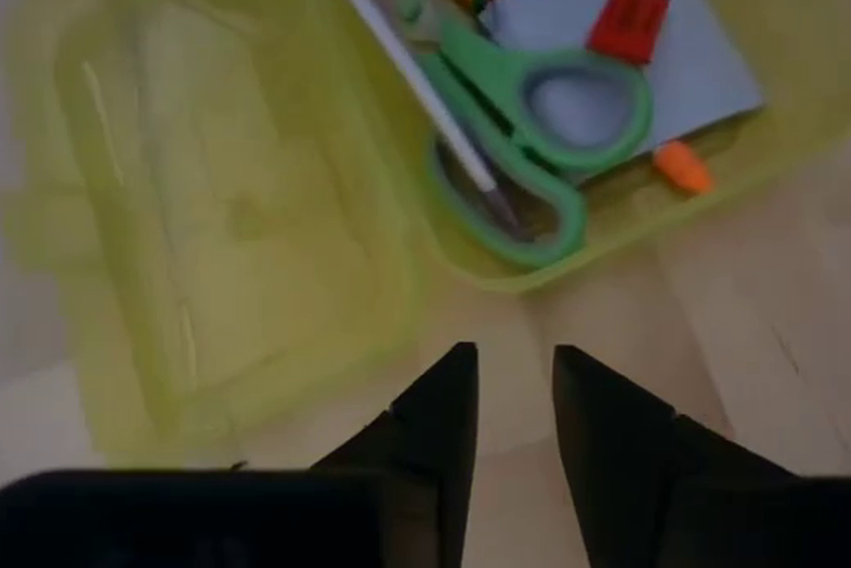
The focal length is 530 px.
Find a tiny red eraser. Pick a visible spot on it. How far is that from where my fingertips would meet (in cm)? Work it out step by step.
Where the fingertips would meet: pixel (523, 375), depth ~ 11.0 cm
Tiny red eraser: pixel (625, 31), depth ~ 17.1 cm
Forward = object depth - fingertip depth = 17.1 - 11.0 = 6.1 cm
Right of the fingertips ~ 3.9 cm
Down from the fingertips ~ -10.0 cm
Distance = sqrt(forward**2 + right**2 + down**2) = sqrt(6.1**2 + 3.9**2 + (-10.0)**2) = 12.3 cm
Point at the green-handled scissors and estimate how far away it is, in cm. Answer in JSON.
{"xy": [488, 79], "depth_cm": 18.8}
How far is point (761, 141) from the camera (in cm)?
18.6
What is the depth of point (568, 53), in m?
0.183
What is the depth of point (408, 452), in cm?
6.3
